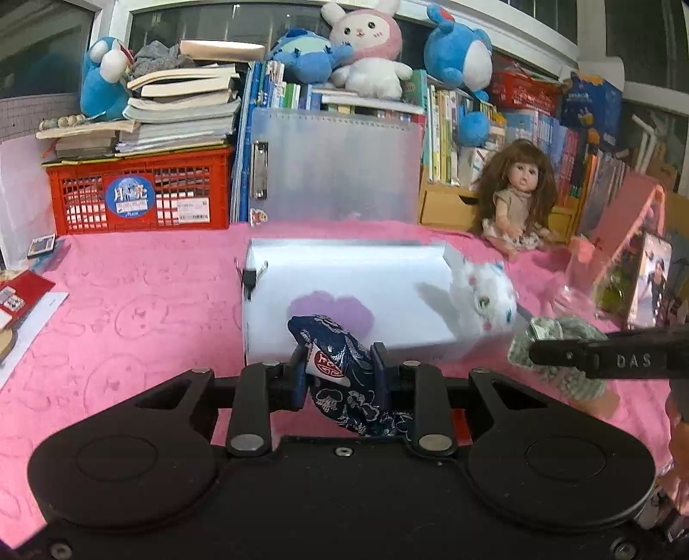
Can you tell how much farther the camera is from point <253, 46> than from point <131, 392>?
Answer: approximately 249 mm
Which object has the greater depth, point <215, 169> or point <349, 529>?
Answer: point <215, 169>
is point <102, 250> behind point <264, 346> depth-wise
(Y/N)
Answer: Y
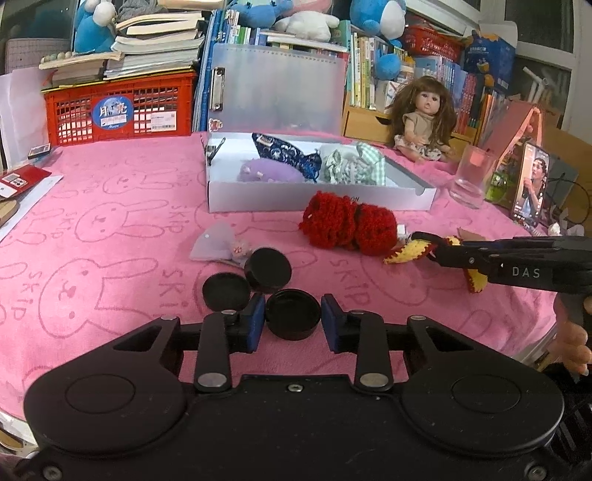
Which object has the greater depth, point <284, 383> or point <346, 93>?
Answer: point <346, 93>
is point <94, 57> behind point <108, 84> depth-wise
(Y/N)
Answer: N
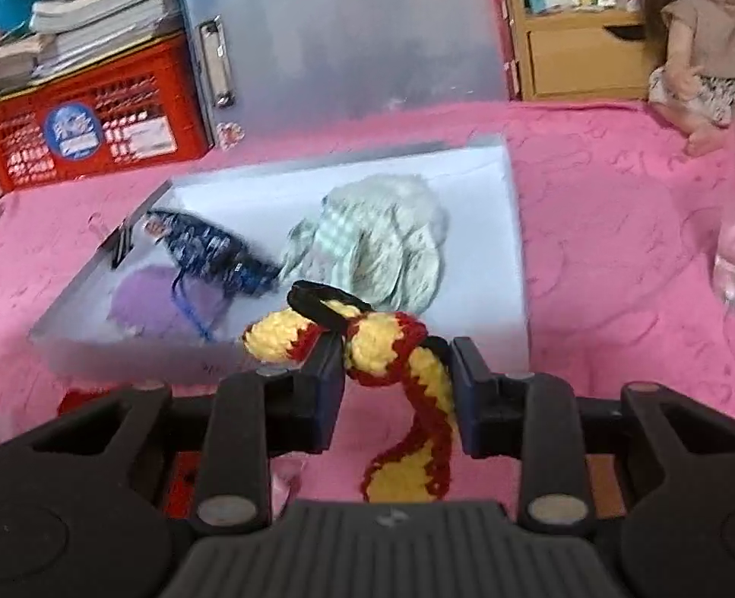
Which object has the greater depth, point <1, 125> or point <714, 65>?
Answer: point <1, 125>
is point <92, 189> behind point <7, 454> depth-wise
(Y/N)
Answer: Y
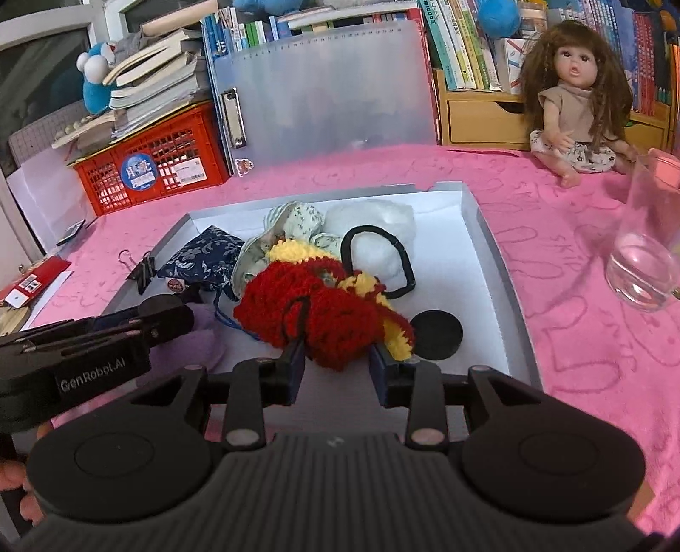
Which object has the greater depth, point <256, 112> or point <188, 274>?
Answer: point <256, 112>
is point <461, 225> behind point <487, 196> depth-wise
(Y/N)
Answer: N
